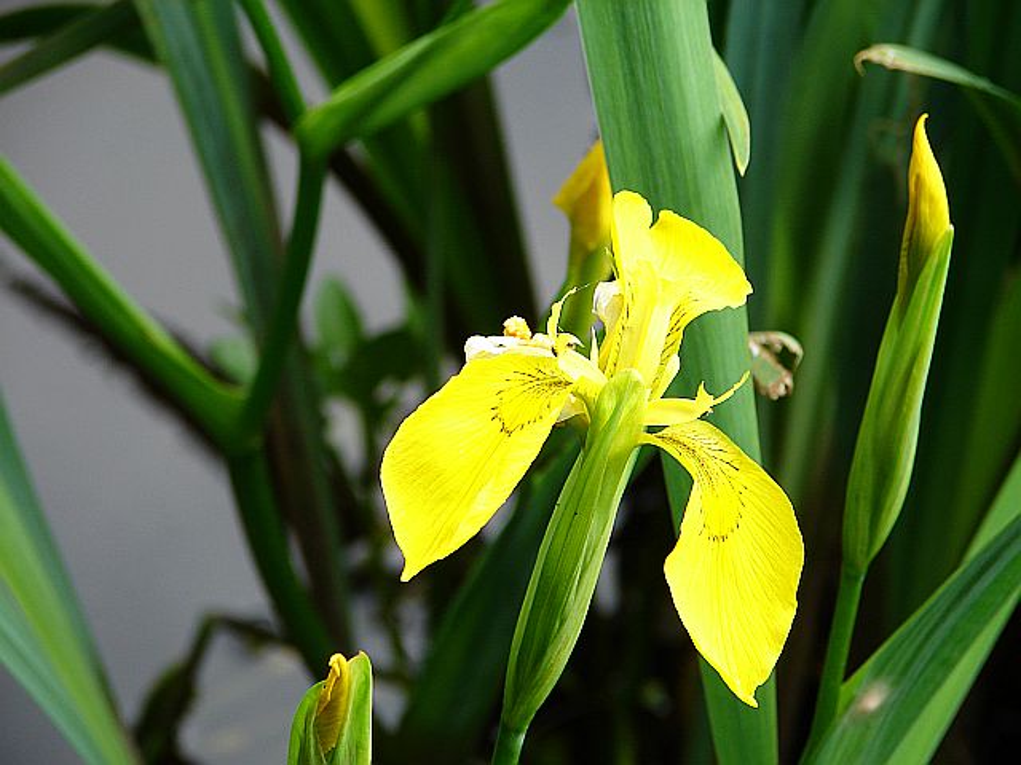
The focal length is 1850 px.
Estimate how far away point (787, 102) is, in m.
0.558
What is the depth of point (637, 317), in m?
0.382
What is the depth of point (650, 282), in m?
0.379
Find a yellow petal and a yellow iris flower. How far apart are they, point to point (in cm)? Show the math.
Yellow petal: pixel (733, 558), depth ≈ 35.6 cm
Yellow iris flower: pixel (568, 383), depth ≈ 37.7 cm
Gap in the image plane ≈ 4.6 cm
Depth gap = 37.7 - 35.6 = 2.1 cm
Total distance = √(gap in the image plane² + depth gap²) = √(4.6² + 2.1²) = 5.1 cm
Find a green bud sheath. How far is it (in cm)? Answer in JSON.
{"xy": [898, 365], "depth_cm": 40.3}
